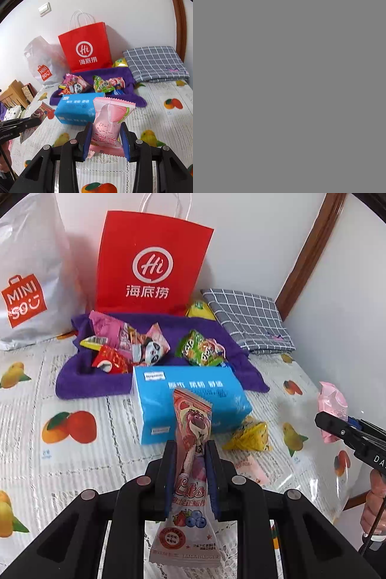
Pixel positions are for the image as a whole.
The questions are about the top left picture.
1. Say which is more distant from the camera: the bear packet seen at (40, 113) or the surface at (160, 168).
bear packet seen at (40, 113)
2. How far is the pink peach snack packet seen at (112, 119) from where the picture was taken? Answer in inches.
3.7
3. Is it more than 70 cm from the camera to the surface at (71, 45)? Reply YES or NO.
NO
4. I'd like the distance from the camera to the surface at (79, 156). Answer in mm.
63
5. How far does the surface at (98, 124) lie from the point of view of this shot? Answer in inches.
4.0
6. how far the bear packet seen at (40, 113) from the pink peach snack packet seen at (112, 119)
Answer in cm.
17.5
